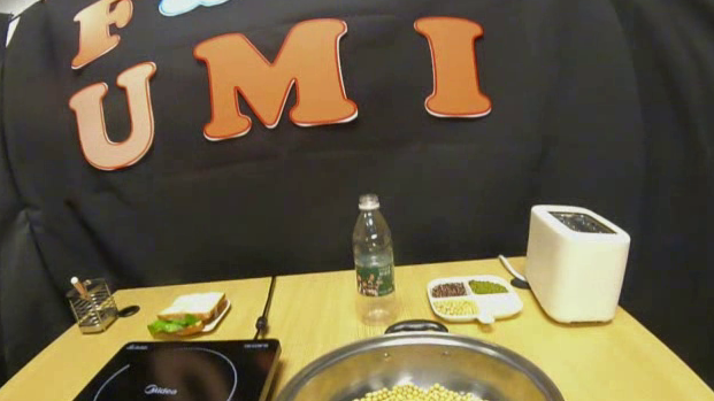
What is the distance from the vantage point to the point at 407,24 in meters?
0.790

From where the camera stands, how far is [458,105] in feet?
2.733

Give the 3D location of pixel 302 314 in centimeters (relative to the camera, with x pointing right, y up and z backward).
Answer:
(-9.8, -23.1, -62.8)

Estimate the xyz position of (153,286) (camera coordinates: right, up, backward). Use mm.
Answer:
(-586, -251, -912)

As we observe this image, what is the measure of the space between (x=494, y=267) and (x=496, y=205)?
0.194 m

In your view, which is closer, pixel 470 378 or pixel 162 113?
pixel 470 378

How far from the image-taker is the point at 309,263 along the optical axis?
0.899m

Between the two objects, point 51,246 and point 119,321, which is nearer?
point 119,321

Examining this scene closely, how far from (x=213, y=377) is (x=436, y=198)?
0.675 metres

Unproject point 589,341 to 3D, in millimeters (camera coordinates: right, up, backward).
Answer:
(352, -210, -427)

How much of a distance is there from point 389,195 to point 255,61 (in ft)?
1.594

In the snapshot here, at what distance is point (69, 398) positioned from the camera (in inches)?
13.57

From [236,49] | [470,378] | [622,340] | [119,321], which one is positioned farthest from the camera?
[236,49]

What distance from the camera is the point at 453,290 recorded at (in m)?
0.646

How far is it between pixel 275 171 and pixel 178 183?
0.826 ft

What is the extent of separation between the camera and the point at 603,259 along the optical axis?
460mm

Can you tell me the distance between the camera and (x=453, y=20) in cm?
78.8

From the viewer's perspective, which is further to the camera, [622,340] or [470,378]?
[622,340]

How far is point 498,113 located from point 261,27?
60.1 centimetres

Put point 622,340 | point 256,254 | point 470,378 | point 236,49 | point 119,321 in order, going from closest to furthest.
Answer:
point 470,378, point 622,340, point 119,321, point 236,49, point 256,254

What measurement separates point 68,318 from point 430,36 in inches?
52.88

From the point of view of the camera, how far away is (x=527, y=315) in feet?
1.752

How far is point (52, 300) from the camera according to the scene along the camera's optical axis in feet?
2.570
